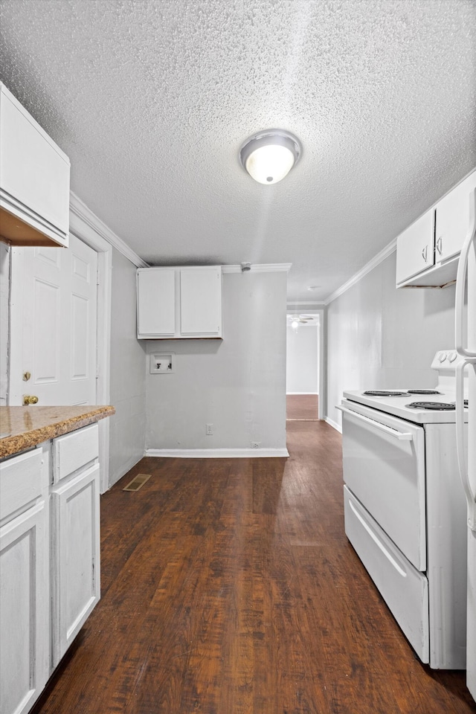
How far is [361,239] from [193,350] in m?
2.29

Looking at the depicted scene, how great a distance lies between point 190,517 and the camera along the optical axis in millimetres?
2621

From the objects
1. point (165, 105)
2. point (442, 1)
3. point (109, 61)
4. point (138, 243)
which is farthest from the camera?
point (138, 243)

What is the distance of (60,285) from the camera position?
2459mm

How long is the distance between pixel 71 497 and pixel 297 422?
5806mm

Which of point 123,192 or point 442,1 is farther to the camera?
point 123,192

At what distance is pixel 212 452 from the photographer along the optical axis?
4297 millimetres

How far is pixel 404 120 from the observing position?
169cm

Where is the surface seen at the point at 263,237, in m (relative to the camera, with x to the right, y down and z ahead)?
(0.25, -1.15, 3.35)

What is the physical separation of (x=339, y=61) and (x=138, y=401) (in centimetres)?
360

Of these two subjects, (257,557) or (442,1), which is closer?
(442,1)

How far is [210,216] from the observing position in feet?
9.34

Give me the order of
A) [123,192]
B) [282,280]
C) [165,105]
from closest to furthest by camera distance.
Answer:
[165,105] < [123,192] < [282,280]

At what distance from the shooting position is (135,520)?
8.38 ft

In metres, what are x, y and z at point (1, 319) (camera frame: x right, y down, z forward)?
(-1.23, -0.20, 1.80)

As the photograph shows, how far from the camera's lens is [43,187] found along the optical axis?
1508mm

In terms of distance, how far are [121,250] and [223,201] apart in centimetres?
143

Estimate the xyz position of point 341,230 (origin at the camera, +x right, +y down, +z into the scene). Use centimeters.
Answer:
(94, -115, 316)

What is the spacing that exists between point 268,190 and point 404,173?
2.83 ft

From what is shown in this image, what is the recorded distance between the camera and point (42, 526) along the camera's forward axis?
1.11 meters

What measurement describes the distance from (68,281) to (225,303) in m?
2.09

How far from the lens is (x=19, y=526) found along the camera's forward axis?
1.00 meters
